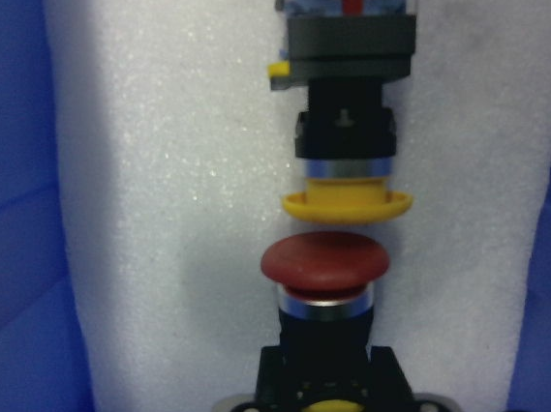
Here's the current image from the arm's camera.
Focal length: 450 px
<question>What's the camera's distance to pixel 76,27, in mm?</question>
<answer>141</answer>
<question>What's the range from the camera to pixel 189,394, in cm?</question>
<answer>17.0</answer>
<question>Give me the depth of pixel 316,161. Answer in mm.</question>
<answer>123</answer>
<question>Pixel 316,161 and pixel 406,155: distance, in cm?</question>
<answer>4.4</answer>
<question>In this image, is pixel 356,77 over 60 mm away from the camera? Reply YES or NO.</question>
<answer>YES</answer>
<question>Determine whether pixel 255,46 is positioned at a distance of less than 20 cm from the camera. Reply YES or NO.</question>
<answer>YES</answer>
